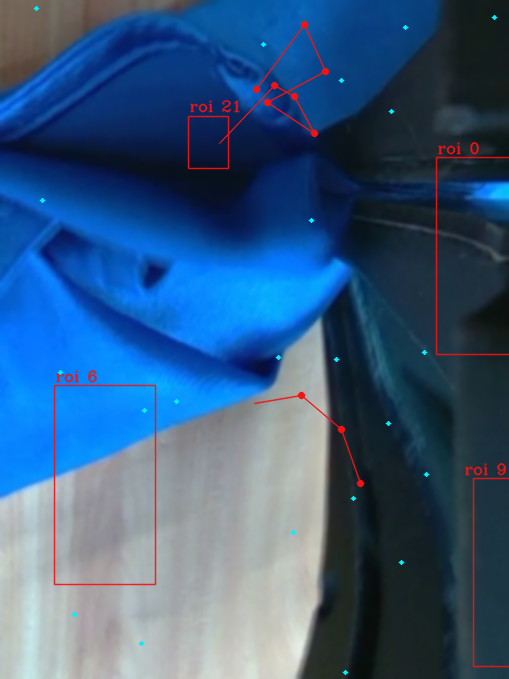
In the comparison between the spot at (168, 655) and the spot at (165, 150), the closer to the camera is the spot at (165, 150).
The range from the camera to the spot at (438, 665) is 0.14 meters.
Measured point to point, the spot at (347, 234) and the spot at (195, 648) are 0.18 meters apart.
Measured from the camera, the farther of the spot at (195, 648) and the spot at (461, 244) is the spot at (195, 648).
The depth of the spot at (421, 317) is 0.09 meters.
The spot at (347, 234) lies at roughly 0.11 meters from the camera.
